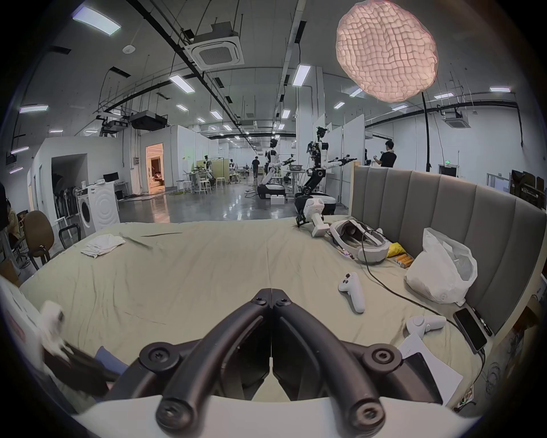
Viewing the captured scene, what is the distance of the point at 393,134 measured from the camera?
17.686 feet

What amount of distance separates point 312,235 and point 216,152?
7.134 meters

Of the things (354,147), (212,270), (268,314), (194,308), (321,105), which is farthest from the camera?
(321,105)

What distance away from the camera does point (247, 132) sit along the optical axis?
21.892 ft

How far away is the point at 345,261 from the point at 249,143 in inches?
275.27

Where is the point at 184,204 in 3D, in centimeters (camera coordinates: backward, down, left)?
(-377.8, -39.6, 232.5)

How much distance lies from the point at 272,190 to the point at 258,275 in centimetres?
347.4

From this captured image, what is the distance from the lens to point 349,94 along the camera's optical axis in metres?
5.083

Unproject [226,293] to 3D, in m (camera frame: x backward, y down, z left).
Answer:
(-0.400, 0.203, 0.129)

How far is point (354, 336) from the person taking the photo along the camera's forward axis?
0.859 feet

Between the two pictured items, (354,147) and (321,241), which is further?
(354,147)

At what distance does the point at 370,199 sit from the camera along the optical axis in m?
0.811

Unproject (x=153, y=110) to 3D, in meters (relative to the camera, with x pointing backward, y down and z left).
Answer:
(-4.470, -4.519, 4.982)

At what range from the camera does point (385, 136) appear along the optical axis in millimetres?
5890

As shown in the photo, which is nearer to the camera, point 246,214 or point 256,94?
point 246,214

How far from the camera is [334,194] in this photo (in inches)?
145.03

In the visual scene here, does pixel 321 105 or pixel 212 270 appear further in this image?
pixel 321 105

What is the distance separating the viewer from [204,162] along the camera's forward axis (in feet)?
20.915

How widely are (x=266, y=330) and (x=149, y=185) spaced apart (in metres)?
7.982

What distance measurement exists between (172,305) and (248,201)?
11.895ft

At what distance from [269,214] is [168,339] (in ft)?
8.673

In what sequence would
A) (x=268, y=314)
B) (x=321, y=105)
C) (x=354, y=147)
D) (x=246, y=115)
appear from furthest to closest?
(x=246, y=115)
(x=321, y=105)
(x=354, y=147)
(x=268, y=314)

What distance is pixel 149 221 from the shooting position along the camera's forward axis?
2559mm
